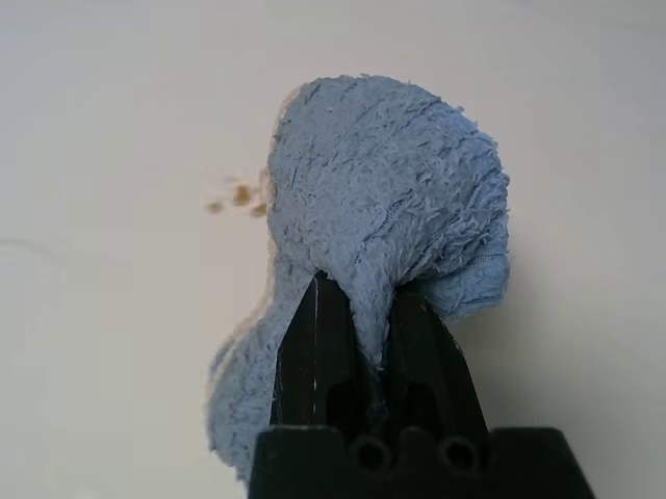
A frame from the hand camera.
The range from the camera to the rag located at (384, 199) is 3.9 in.
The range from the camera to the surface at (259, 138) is 10.1 in.
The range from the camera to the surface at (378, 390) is 3.5 in.
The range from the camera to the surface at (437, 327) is 3.5 in.
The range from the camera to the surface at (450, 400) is 2.8 in.
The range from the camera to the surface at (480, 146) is 4.3 in.
